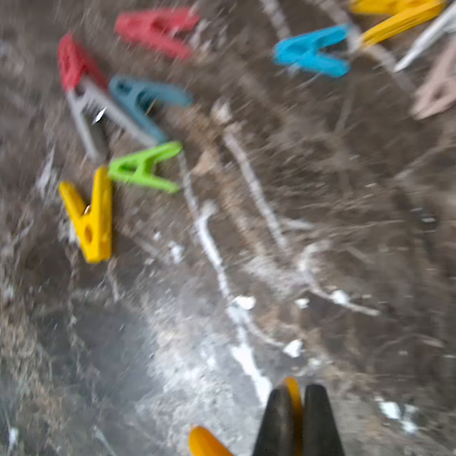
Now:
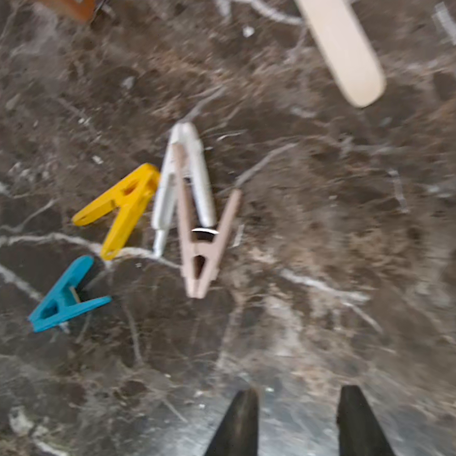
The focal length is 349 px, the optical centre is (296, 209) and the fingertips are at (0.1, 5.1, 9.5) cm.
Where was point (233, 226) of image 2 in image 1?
out of view
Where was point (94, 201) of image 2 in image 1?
out of view
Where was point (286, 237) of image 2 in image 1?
out of view
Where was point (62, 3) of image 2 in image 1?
out of view
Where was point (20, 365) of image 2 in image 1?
[245, 73]
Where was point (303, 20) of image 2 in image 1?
out of view
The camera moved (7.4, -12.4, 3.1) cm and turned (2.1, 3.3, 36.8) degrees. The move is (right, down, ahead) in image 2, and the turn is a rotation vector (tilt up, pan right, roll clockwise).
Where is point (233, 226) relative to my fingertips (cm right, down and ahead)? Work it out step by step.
In image 1: out of view, so can't triangulate
Depth ~ 20.3 cm
Right of the camera = (x - centre x) * depth / focal length = (233 - 296) * 20.3 / 349 = -3.7 cm
Down from the camera = (y - centre y) * depth / focal length = (226 - 209) * 20.3 / 349 = 1.0 cm
From the fingertips = (right, down, depth) - fingertips = (-3.7, 1.0, 20.3) - (0.1, 5.1, 9.5) = (-3.8, -4.1, 10.8) cm
Between the fingers? no
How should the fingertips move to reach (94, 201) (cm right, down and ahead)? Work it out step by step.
In image 1: out of view, so can't triangulate
Depth ~ 20.3 cm
Right of the camera = (x - centre x) * depth / focal length = (94 - 296) * 20.3 / 349 = -11.7 cm
Down from the camera = (y - centre y) * depth / focal length = (201 - 209) * 20.3 / 349 = -0.5 cm
From the fingertips = (right, down, depth) - fingertips = (-11.7, -0.5, 20.3) - (0.1, 5.1, 9.5) = (-11.8, -5.6, 10.8) cm
Between the fingers? no
